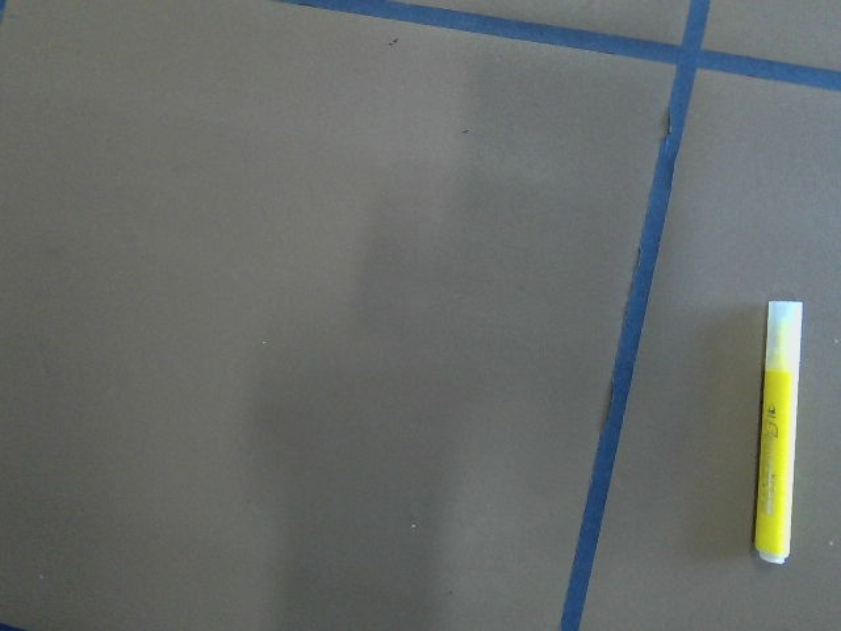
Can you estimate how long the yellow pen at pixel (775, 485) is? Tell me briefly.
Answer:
About 0.132 m, I think.
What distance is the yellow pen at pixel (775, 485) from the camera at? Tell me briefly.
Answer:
The camera is 0.309 m from the yellow pen at pixel (775, 485).
